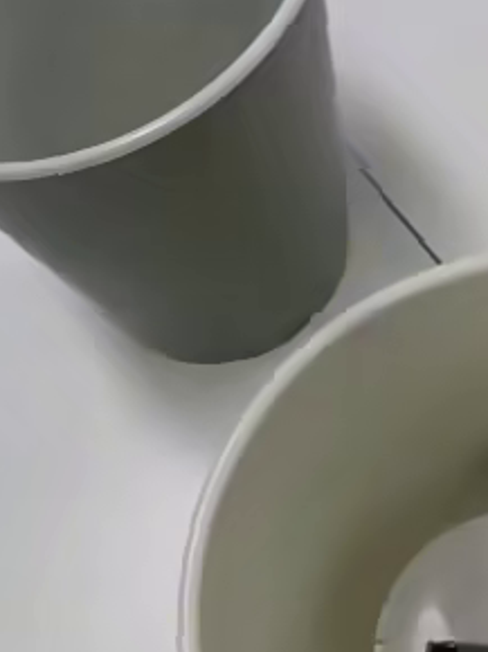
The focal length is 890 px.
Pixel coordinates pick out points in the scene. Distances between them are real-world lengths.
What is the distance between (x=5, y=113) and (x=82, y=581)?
0.806ft

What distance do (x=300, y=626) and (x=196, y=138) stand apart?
0.597 feet

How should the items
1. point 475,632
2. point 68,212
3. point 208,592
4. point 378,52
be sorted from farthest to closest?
point 378,52 → point 475,632 → point 68,212 → point 208,592

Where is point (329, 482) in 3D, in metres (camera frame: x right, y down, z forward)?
(0.031, 0.057, 0.316)

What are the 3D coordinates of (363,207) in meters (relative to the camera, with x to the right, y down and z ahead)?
(0.073, -0.070, 0.548)

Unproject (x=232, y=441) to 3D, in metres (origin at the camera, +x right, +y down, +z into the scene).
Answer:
(-0.003, 0.034, 0.260)

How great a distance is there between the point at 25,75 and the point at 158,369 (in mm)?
171

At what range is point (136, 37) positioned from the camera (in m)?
0.495

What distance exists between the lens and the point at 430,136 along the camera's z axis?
557 mm

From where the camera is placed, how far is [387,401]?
307 mm

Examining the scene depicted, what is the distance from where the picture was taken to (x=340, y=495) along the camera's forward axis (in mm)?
330

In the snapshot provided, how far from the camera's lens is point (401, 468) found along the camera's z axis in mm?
357

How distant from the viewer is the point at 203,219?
0.376m

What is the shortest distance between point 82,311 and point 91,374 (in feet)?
0.142

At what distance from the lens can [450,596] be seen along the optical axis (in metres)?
0.431

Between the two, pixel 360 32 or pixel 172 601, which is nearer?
pixel 172 601

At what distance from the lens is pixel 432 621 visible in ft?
1.403

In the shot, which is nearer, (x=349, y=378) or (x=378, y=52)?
(x=349, y=378)

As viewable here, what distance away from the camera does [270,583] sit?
296 millimetres

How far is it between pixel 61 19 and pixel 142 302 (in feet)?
0.487

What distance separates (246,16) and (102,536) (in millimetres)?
284

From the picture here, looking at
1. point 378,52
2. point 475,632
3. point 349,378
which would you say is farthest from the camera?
point 378,52
